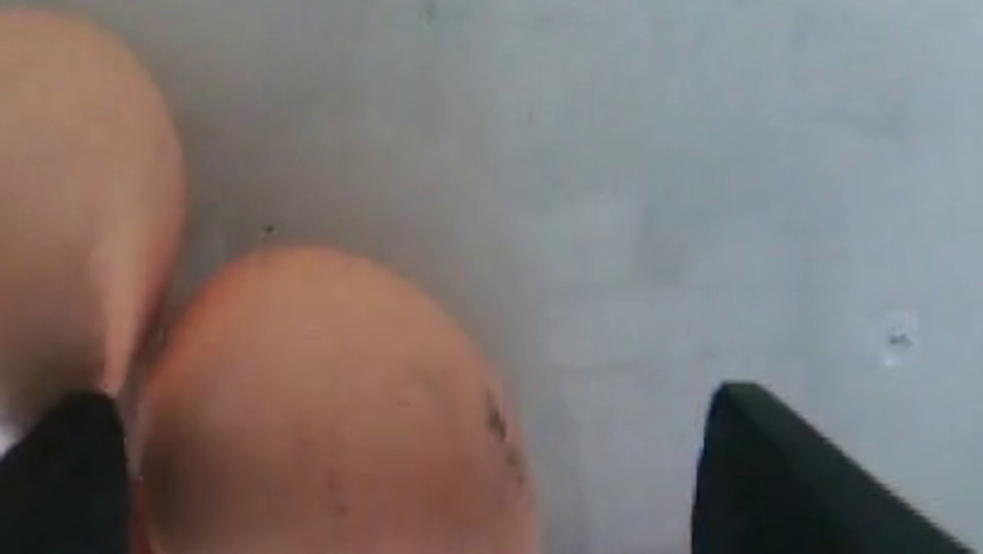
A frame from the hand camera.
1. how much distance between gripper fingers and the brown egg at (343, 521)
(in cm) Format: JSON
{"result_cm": 0.8}
